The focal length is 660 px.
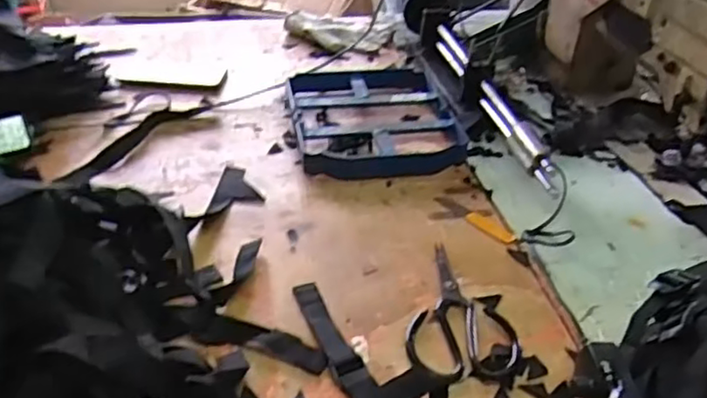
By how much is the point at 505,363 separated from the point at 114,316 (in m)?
0.345

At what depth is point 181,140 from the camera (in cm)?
89.3

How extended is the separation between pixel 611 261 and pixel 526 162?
159 millimetres

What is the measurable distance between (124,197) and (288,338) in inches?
8.68

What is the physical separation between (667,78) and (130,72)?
0.776m

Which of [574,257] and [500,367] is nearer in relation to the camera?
[500,367]

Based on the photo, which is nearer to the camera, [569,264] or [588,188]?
[569,264]

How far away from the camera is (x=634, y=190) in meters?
0.836

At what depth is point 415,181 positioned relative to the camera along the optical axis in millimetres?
845

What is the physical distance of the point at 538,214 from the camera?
77.2cm

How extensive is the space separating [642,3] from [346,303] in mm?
554

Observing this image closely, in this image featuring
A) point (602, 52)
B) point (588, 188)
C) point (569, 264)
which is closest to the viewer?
point (569, 264)

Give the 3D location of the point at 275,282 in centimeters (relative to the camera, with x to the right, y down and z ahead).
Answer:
(-8.1, 8.6, 68.4)

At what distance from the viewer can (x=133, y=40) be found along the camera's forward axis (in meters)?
1.165

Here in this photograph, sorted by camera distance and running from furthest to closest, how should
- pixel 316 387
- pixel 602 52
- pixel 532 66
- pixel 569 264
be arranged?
pixel 532 66 > pixel 602 52 > pixel 569 264 > pixel 316 387

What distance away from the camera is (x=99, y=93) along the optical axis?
3.195ft

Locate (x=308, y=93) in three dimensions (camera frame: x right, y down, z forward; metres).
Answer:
(-0.067, -0.156, 0.979)

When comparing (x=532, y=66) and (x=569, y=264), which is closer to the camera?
(x=569, y=264)

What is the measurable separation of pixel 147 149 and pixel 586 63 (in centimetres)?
66.0

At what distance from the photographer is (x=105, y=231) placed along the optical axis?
23.10 inches

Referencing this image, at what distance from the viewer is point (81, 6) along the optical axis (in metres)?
2.424

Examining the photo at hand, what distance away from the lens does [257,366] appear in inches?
23.47

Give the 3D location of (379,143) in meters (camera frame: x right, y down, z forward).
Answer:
(0.034, -0.072, 0.858)
